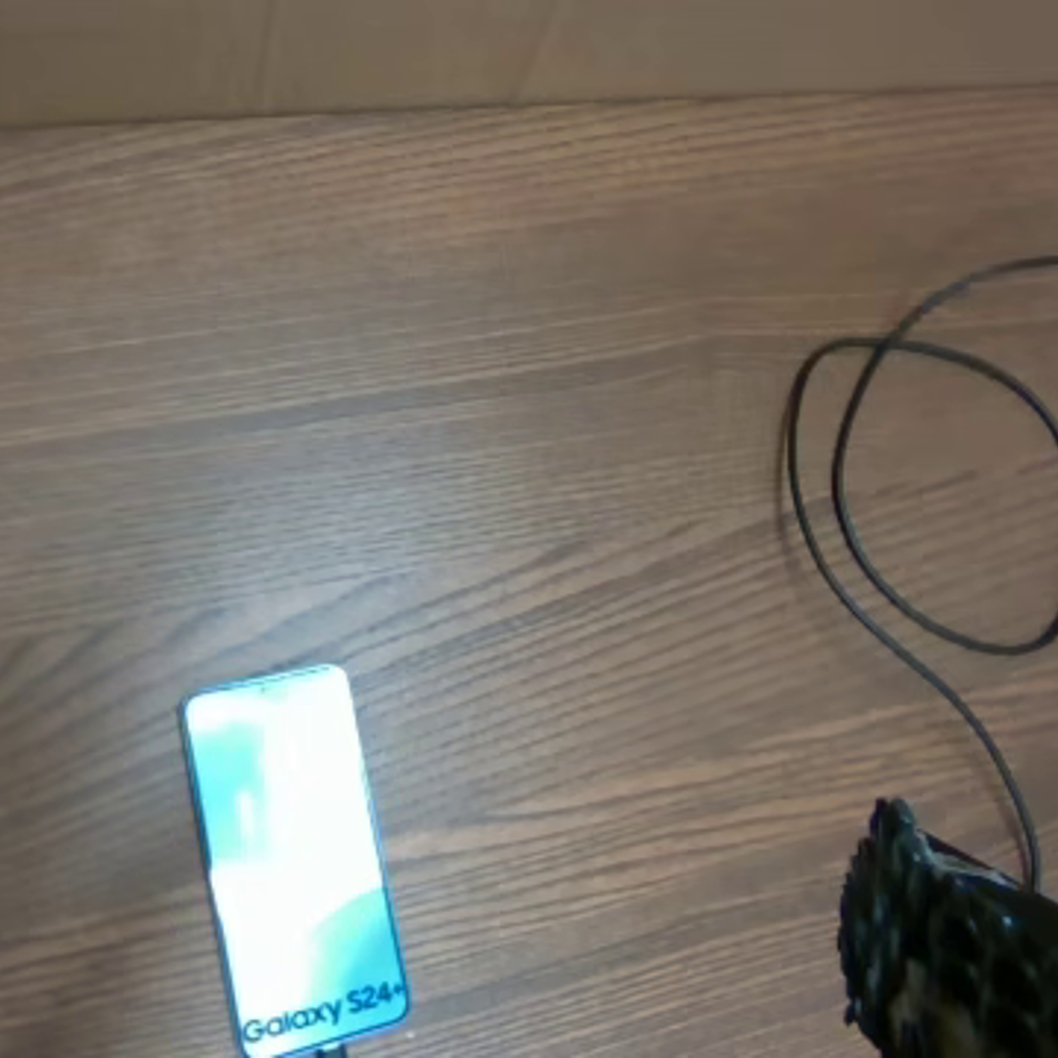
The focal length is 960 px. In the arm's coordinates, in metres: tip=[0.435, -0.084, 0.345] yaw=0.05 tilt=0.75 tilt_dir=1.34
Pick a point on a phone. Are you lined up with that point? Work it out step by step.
Phone: at (271, 736)
Going straight down, the gripper lands at: (208, 802)
Offset right in the image: about 0.026 m
Offset up in the image: about 0.029 m
Image right, in the arm's axes = (cos(yaw), sin(yaw)) = (cos(0.05), sin(0.05)) = (0.999, 0.050)
Image up, in the arm's axes = (-sin(yaw), cos(yaw)) = (-0.050, 0.999)
Move = offset right * image right + offset up * image up = 0.026 * (0.999, 0.050) + 0.029 * (-0.050, 0.999) = (0.025, 0.030) m
New position = tip + move = (0.435, -0.084) + (0.025, 0.030) = (0.460, -0.054) m
Length of the move = sqrt(0.025^2 + 0.030^2) = 0.039 m
Lined up (within 0.02 m)? 0.039 >= 0.02, so no
